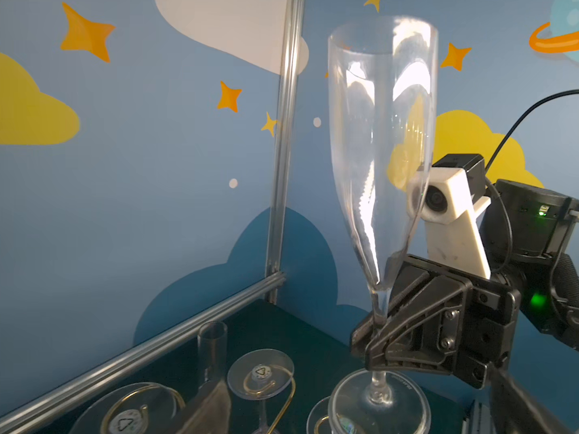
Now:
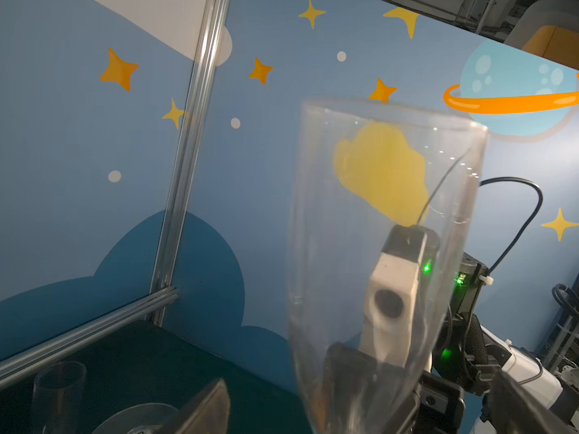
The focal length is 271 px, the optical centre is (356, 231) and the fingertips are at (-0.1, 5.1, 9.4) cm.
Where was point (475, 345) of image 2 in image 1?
[566, 286]
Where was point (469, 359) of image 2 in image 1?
[560, 300]
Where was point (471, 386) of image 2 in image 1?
[565, 331]
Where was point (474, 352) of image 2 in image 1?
[567, 294]
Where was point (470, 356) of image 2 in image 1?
[563, 298]
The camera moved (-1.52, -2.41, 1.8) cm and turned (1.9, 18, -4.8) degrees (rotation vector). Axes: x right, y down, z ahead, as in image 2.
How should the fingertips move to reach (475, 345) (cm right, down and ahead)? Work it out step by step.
In image 1: (566, 286)
Lens distortion: small, but non-square pixels can throw off triangulation
Depth ≈ 26.5 cm
Right of the camera ≈ 11.6 cm
Down from the camera ≈ 10.4 cm
Offset = (right, down, depth) - fingertips = (11.6, 10.4, 26.5) - (-0.1, 5.1, 9.4) = (11.7, 5.3, 17.1) cm
Between the fingers? no
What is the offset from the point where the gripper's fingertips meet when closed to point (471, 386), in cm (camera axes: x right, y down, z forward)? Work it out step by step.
In image 1: (565, 331)
Lens distortion: small, but non-square pixels can throw off triangulation
Depth ≈ 25.9 cm
Right of the camera ≈ 11.0 cm
Down from the camera ≈ 13.7 cm
Offset = (right, down, depth) - fingertips = (11.0, 13.7, 25.9) - (-0.1, 5.1, 9.4) = (11.1, 8.6, 16.5) cm
Between the fingers? no
